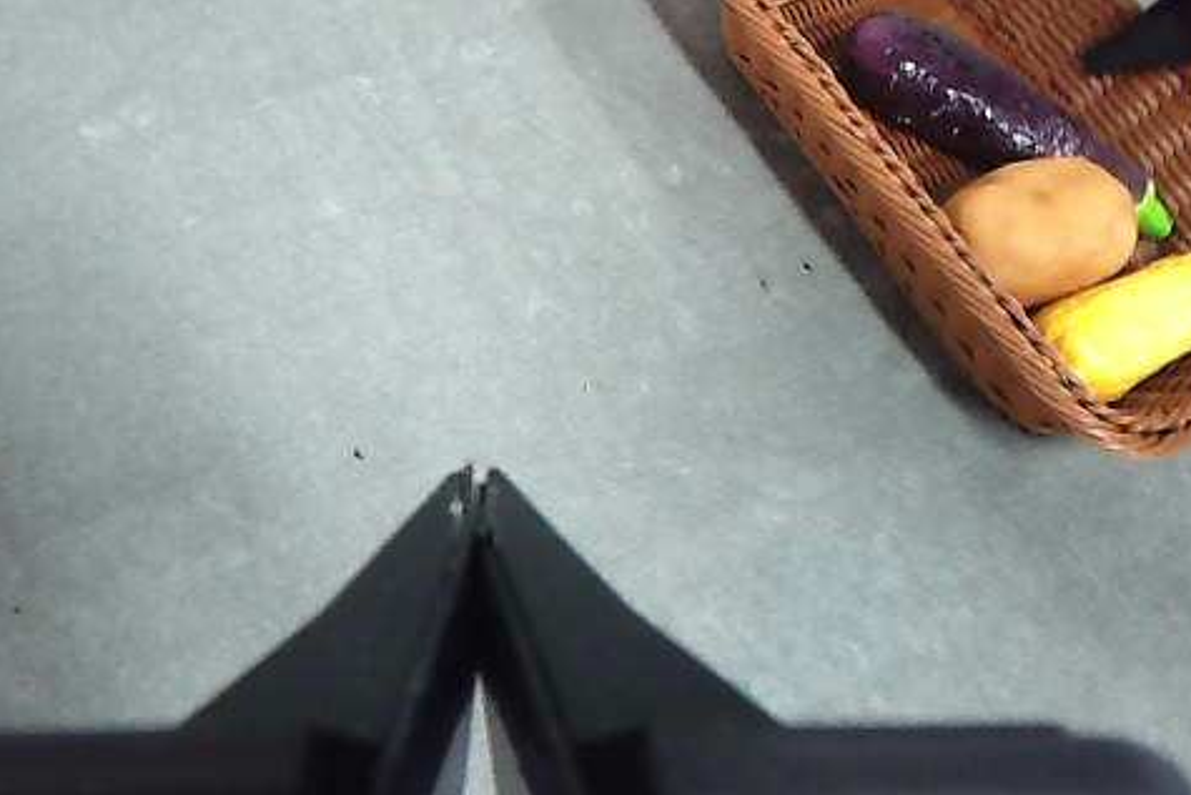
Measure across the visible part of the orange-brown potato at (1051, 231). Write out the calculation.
True size ≈ 5.7 cm
Endpoints: (1016, 160), (1081, 290)
Size in the image = √((1081 - 1016)² + (290 - 160)²) = 145 px
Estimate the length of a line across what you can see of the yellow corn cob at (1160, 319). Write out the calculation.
True size ≈ 3.6 cm
Endpoints: (1131, 271), (1182, 354)
Size in the image = √((1182 - 1131)² + (354 - 271)²) = 97 px
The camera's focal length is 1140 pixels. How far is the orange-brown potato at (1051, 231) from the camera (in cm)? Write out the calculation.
Distance = focal length · true size / size in the image = 1140 · 5.7 / 145 = 44.8 cm
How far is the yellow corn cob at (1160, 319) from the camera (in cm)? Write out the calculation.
Distance = focal length · true size / size in the image = 1140 · 3.6 / 97 = 42.3 cm
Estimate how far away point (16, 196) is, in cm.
43.2
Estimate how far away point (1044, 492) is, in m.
0.453
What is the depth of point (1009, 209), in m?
0.445
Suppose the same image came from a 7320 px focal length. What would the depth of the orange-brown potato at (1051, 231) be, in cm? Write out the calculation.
Distance = focal length · true size / size in the image = 7320 · 5.7 / 145 = 287.8 cm
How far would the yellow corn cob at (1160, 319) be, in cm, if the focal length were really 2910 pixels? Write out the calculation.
Distance = focal length · true size / size in the image = 2910 · 3.6 / 97 = 108.0 cm
